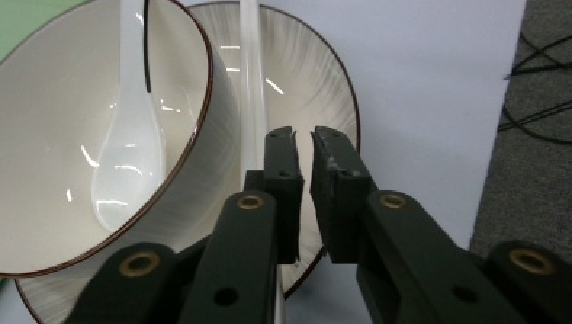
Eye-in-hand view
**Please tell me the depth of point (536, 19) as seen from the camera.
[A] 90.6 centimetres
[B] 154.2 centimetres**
A

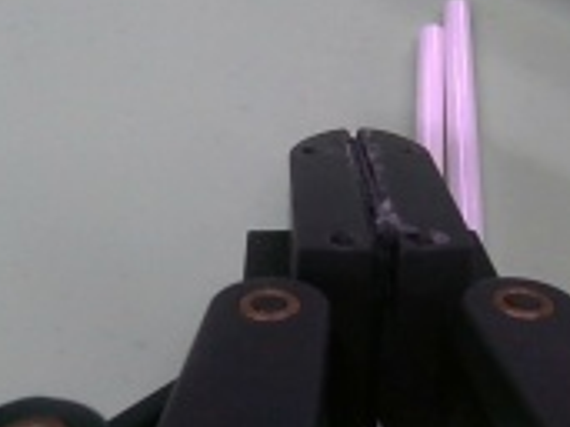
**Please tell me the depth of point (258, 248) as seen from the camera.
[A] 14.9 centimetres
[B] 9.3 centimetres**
B

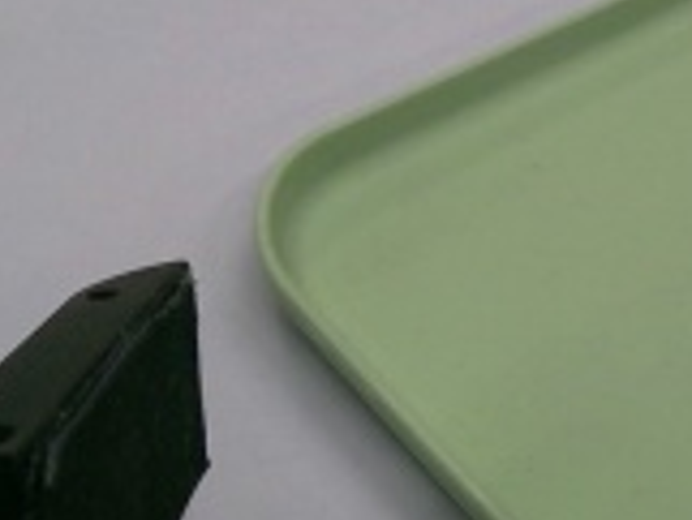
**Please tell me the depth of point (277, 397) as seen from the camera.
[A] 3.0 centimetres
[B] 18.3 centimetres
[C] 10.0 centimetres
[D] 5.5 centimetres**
B

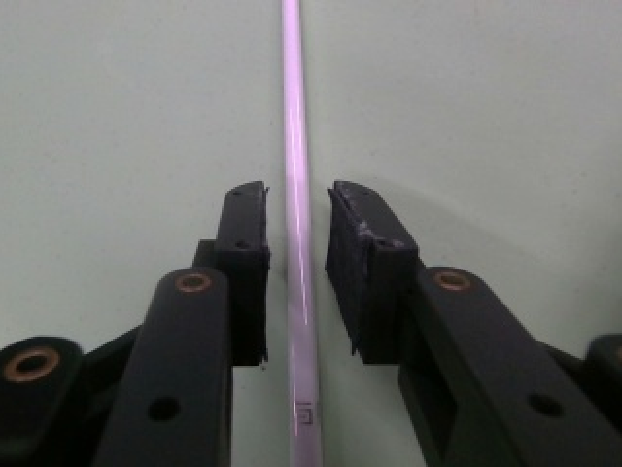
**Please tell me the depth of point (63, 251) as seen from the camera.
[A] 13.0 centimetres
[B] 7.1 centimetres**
A

